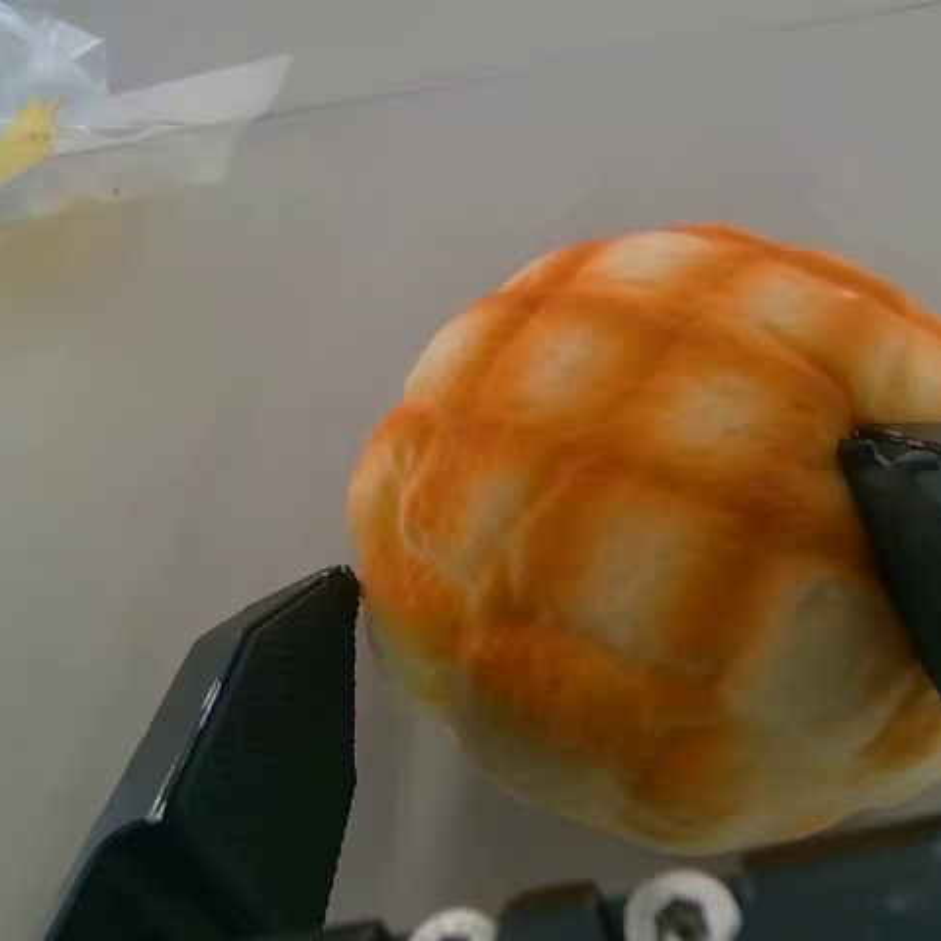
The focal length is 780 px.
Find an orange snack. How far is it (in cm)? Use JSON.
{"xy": [689, 542], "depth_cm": 7.5}
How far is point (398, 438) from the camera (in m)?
0.096
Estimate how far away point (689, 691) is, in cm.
7.4
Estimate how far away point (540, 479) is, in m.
0.080
